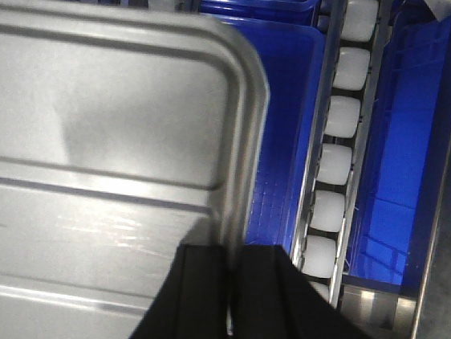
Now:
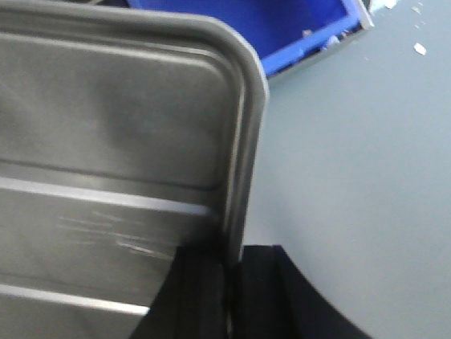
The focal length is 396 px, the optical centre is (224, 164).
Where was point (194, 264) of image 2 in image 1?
[200, 254]
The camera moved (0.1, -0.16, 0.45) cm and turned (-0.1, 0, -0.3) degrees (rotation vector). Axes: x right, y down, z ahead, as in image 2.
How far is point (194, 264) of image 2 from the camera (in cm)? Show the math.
Match in image 1: (200, 254)
Lens distortion: small
Without the rotation = (200, 254) rotated by (0.1, 0, 0.3) degrees = (200, 253)
Shift in y = 253 - 264 = -11 px
Pixels from centre = 253 - 164 = 89 px
Depth = (focal length * move down - pixels from centre * move ahead) / shift = (396 * (-0.16) - 89 * 0.45) / (-11) = (-63.36 - 40.05) / (-11) = -103.41 / (-11) = 9.4 cm
